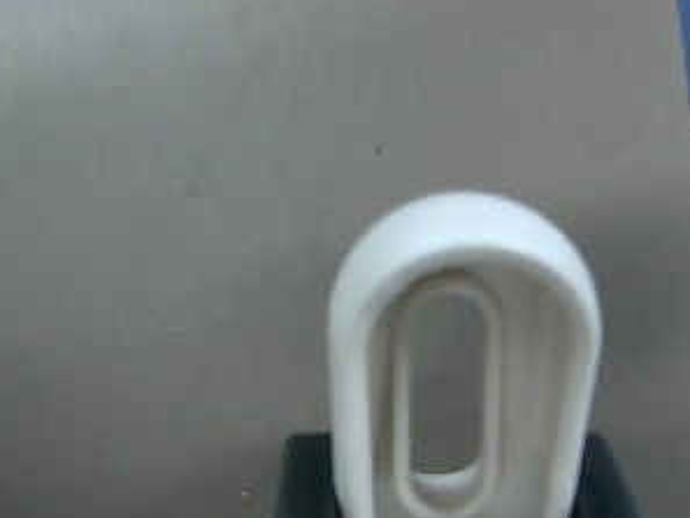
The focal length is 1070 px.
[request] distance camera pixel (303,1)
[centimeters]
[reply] 22.9
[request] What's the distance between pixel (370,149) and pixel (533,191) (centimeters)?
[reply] 3.7
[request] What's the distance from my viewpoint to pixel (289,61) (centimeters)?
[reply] 23.0
